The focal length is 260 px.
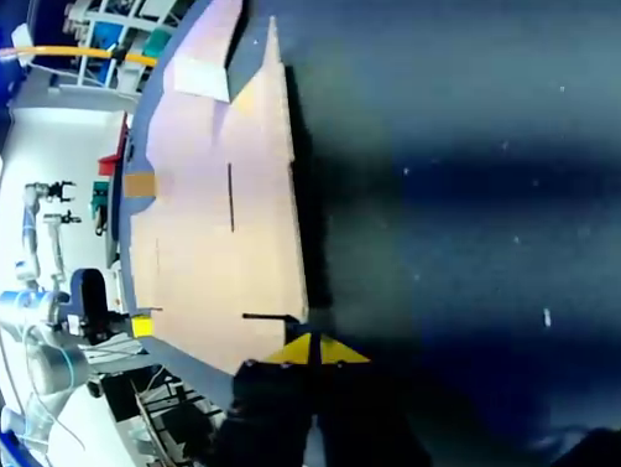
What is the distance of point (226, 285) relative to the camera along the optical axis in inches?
5.95

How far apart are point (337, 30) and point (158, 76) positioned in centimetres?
51.8

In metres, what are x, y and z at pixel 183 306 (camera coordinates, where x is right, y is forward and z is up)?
(-0.116, 0.210, -0.066)

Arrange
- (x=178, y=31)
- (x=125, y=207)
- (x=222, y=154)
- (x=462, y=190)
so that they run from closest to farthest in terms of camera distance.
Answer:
(x=462, y=190) < (x=222, y=154) < (x=178, y=31) < (x=125, y=207)

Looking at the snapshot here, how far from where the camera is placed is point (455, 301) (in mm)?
67

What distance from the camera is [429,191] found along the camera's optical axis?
0.073m

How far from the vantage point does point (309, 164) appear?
0.107 metres

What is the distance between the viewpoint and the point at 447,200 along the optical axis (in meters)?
0.069

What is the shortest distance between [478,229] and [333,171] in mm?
57

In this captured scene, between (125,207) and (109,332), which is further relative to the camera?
(125,207)

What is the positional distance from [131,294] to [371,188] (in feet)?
1.969

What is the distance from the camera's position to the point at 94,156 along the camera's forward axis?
232.4cm

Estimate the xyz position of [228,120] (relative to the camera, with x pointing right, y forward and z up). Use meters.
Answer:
(-0.056, 0.158, 0.076)

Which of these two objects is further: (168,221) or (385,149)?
(168,221)

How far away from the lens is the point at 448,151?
0.068 m

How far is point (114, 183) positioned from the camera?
1065 mm

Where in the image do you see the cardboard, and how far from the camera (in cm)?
[220, 217], 15.7 cm

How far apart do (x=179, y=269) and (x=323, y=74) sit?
0.197m
